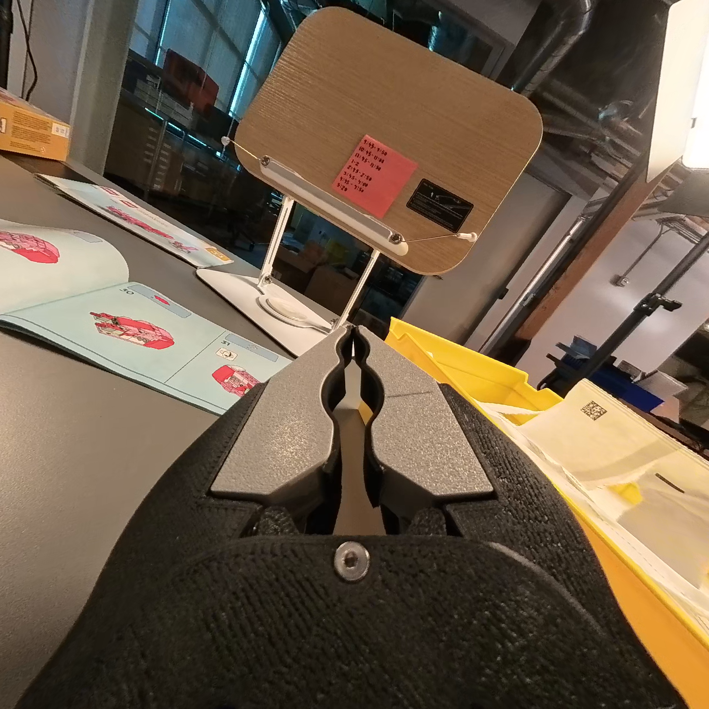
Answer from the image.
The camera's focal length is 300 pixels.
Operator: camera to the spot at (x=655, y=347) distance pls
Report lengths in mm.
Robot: About 4286mm.
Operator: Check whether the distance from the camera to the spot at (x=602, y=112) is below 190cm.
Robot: nope
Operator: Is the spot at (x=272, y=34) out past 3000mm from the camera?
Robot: yep
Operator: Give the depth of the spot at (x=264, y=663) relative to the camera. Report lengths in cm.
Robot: I'd estimate 4.0cm.
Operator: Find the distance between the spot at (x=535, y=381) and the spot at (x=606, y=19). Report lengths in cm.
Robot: 356.6cm
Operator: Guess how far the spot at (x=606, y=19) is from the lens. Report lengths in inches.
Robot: Around 84.2in.
